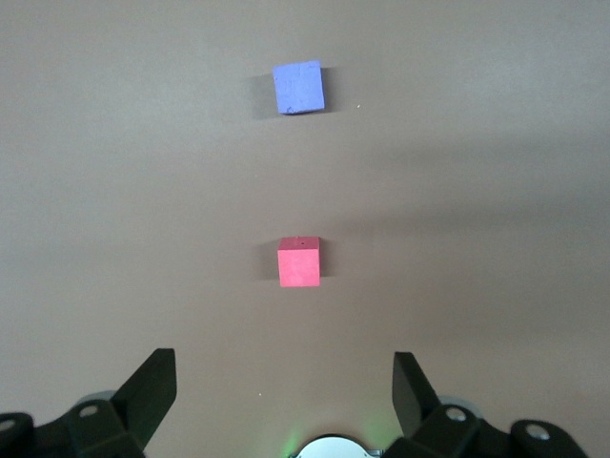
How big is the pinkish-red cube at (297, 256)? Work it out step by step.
True size ≈ 7.9 cm
Edge pixels: (297, 236), (299, 286)
Apparent size = √((299 − 297)² + (286 − 236)²) = 50 px
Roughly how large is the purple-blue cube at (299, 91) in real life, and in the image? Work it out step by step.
True size ≈ 6.1 cm
Edge pixels: (295, 63), (302, 112)
Apparent size = √((302 − 295)² + (112 − 63)²) = 49 px
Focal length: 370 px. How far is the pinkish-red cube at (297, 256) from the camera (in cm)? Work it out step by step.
Distance from the camera = focal length × true size / apparent size = 370 × 7.9 / 50 = 58.5 cm
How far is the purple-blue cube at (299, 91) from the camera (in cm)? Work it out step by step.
Distance from the camera = focal length × true size / apparent size = 370 × 6.1 / 49 = 46.1 cm
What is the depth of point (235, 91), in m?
0.54
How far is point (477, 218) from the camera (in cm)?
57.9
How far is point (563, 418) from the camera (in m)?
0.68
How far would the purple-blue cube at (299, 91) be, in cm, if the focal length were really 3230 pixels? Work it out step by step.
Distance from the camera = focal length × true size / apparent size = 3230 × 6.1 / 49 = 402.1 cm
